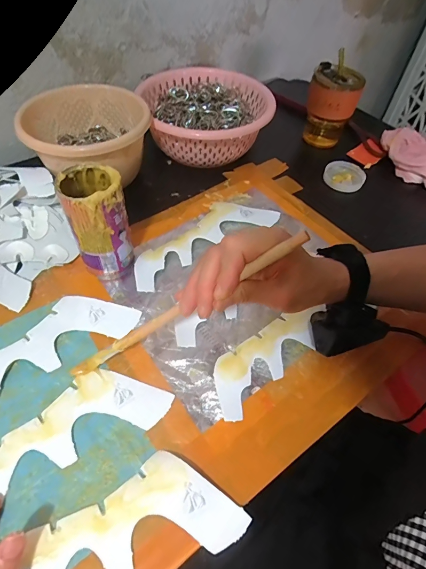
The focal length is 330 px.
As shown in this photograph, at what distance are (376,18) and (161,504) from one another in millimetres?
842

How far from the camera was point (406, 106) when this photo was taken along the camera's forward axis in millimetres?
714

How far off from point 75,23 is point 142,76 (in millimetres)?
120

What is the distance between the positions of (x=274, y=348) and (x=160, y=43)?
0.517 metres

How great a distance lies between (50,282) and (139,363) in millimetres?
159

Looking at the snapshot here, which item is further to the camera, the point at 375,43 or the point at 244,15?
the point at 375,43

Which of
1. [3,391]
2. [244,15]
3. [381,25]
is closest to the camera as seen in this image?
[3,391]

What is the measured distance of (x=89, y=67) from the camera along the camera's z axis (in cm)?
50.8

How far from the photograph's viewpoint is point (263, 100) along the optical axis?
537mm

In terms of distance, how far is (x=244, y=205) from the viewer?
49.4cm

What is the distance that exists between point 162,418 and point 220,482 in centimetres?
7.6

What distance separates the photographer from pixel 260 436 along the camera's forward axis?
312 millimetres

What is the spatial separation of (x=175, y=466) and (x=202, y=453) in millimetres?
29

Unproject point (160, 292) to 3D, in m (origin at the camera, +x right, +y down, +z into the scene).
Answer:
(-0.063, 0.010, 0.400)

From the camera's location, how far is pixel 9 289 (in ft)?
1.254

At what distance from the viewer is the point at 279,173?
0.537 metres

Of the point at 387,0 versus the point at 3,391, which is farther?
the point at 387,0

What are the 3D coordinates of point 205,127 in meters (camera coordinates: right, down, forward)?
(-0.012, -0.257, 0.541)

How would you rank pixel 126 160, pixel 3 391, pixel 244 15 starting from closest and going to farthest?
pixel 3 391 → pixel 126 160 → pixel 244 15

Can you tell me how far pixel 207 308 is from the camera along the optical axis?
0.259 m

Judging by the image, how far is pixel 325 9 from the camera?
2.052 ft

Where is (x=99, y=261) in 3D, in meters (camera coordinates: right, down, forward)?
(-0.134, -0.027, 0.390)
